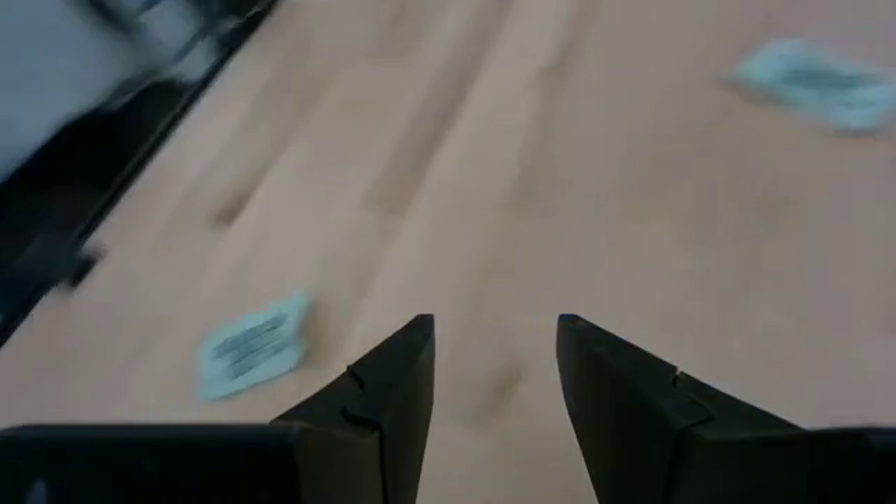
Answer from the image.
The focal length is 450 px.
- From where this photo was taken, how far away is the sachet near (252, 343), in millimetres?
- approx. 205 mm
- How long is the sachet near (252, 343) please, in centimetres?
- approx. 5 cm
